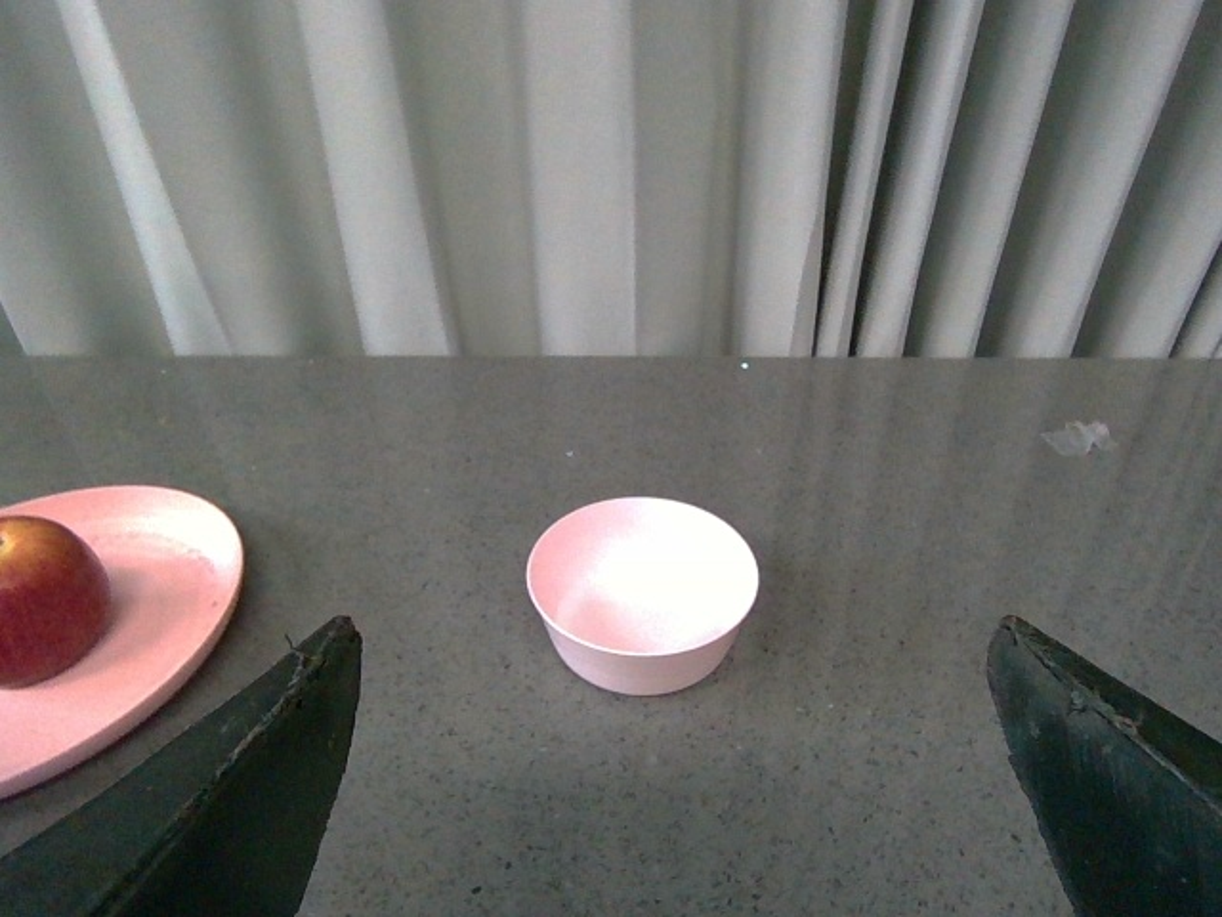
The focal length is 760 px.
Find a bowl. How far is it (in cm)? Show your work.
Position in the image: (644, 595)
Edge pixels: (536, 541), (734, 640)
Apparent size = √((734 − 536)² + (640 − 541)²) = 221 px
Physical size ≈ 12.2 cm
Depth = focal length × physical size / apparent size = 760 × 12.2 / 221 = 42.0 cm
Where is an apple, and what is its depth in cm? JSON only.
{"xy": [42, 598], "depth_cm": 37.1}
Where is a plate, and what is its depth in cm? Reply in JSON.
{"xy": [155, 595], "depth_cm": 43.9}
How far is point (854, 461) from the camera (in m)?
0.569
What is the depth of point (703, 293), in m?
0.700
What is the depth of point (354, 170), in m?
0.632
